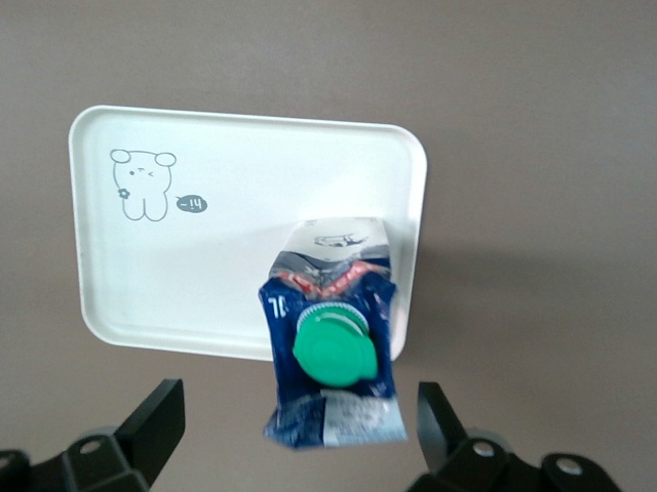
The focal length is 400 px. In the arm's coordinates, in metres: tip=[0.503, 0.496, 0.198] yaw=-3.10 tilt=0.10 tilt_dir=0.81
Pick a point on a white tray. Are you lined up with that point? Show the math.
White tray: at (171, 277)
Spot straight below the gripper: (308, 376)
Gap right in the image: about -0.154 m
Gap up in the image: about -0.008 m (as if seen from straight overhead; perspective puts the point's pixel above the landing spot)
Image right, in the arm's axes = (cos(yaw), sin(yaw)) = (cos(-3.10), sin(-3.10)) = (-0.999, -0.042)
Image up, in the arm's axes = (-sin(yaw), cos(yaw)) = (0.042, -0.999)
Move = gap right * image right + gap up * image up = -0.154 * (-0.999, -0.042) + (-0.008) * (0.042, -0.999) = (0.154, 0.014) m
New position = tip + move = (0.503, 0.496) + (0.154, 0.014) = (0.657, 0.510) m
Distance to move = sqrt(0.154^2 + 0.014^2) = 0.155 m
Lined up (within 0.02 m)? 0.155 >= 0.02, so no
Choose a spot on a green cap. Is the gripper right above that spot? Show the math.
Green cap: at (334, 351)
Spot straight below the gripper: (308, 376)
Gap right in the image: about 0.012 m
Gap up in the image: about 0.013 m
Image right, in the arm's axes = (cos(yaw), sin(yaw)) = (cos(-3.10), sin(-3.10)) = (-0.999, -0.042)
Image up, in the arm's axes = (-sin(yaw), cos(yaw)) = (0.042, -0.999)
Move = gap right * image right + gap up * image up = 0.012 * (-0.999, -0.042) + 0.013 * (0.042, -0.999) = (-0.011, -0.013) m
New position = tip + move = (0.503, 0.496) + (-0.011, -0.013) = (0.492, 0.483) m
Distance to move = sqrt((-0.011)^2 + (-0.013)^2) = 0.017 m
Lined up (within 0.02 m)? 0.017 < 0.02, so yes
